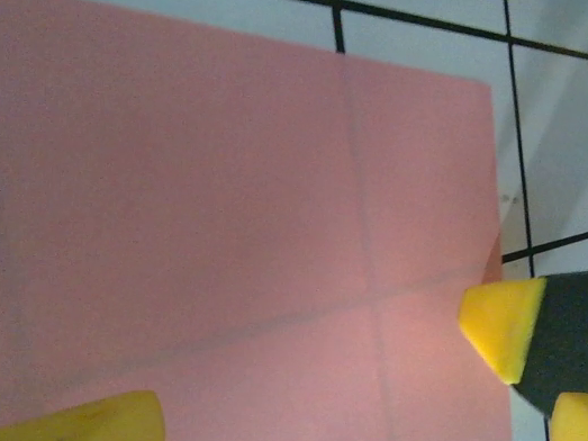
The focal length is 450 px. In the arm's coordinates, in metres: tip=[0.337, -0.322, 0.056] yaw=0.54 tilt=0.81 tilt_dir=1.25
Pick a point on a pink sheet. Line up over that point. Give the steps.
Pink sheet: pixel (245, 225)
Going straight down, the gripper lands at: (256, 372)
Error right in the picture ≈ -0.004 m
Error up in the picture ≈ 0.043 m
Picture right, in the arm's axes = (cos(yaw), sin(yaw)) = (cos(0.54), sin(0.54)) = (0.858, 0.514)
Picture up, in the arm's axes = (-sin(yaw), cos(yaw)) = (-0.514, 0.858)
Move = error right · picture right + error up · picture up = -0.004 · (0.858, 0.514) + 0.043 · (-0.514, 0.858) = (-0.026, 0.035) m
Target = tip + move = (0.337, -0.322) + (-0.026, 0.035) = (0.311, -0.287) m
Distance to move = √((-0.026)² + 0.035²) = 0.044 m
Lined up before the move (within 0.02 m)? 0.044 ≥ 0.02, so no
